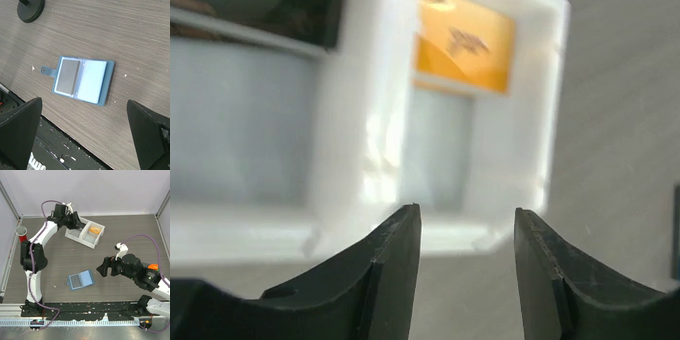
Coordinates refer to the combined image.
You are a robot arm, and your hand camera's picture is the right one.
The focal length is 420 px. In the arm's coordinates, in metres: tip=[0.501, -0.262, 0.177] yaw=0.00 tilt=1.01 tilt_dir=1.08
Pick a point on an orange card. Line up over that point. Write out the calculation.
Orange card: at (464, 38)
Where the gripper would land: (380, 194)
Gap right in the picture ≈ 0.073 m
Gap up in the picture ≈ 0.095 m
Picture right, in the arm's axes = (cos(yaw), sin(yaw)) = (cos(0.00), sin(0.00)) = (1.000, 0.000)
Picture up, in the arm's axes = (-sin(yaw), cos(yaw)) = (0.000, 1.000)
Move = gap right × picture right + gap up × picture up = 0.073 × (1.000, 0.000) + 0.095 × (0.000, 1.000) = (0.073, 0.095) m
New position = tip + move = (0.501, -0.262) + (0.073, 0.095) = (0.574, -0.167) m
Distance to move = √(0.073² + 0.095²) = 0.120 m
Lined up before the move (within 0.02 m)? 0.120 ≥ 0.02, so no
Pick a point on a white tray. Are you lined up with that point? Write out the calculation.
White tray: at (363, 120)
Where the gripper would land: (380, 194)
Gap right in the picture ≈ -0.008 m
Gap up in the picture ≈ 0.036 m
Picture right, in the arm's axes = (cos(yaw), sin(yaw)) = (cos(0.00), sin(0.00)) = (1.000, 0.000)
Picture up, in the arm's axes = (-sin(yaw), cos(yaw)) = (0.000, 1.000)
Move = gap right × picture right + gap up × picture up = -0.008 × (1.000, 0.000) + 0.036 × (0.000, 1.000) = (-0.008, 0.036) m
New position = tip + move = (0.501, -0.262) + (-0.008, 0.036) = (0.493, -0.226) m
Distance to move = √((-0.008)² + 0.036²) = 0.037 m
Lined up (within 0.02 m)? 0.037 ≥ 0.02, so no
